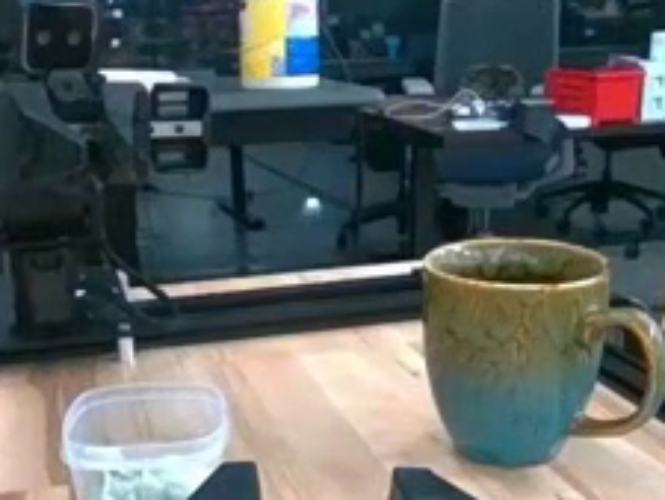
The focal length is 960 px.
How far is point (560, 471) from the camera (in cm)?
53.5
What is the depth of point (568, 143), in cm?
245.2
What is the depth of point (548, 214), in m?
3.932
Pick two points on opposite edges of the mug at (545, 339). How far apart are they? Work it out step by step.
True size ≈ 12.7 cm
Edges: (545, 241), (545, 460)
Size in pixels = 460 - 241 = 219 px
